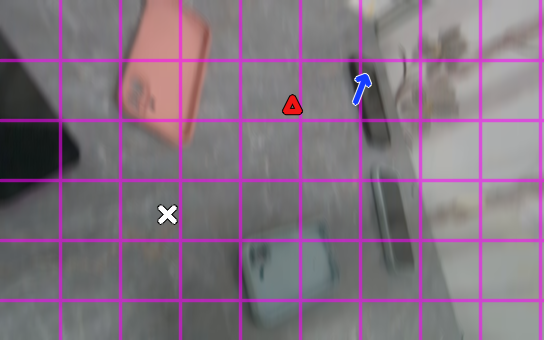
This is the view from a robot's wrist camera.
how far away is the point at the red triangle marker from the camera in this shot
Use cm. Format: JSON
{"result_cm": 48.0}
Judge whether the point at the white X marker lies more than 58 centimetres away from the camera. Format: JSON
{"result": false}
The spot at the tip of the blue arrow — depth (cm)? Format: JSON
{"result_cm": 66.8}
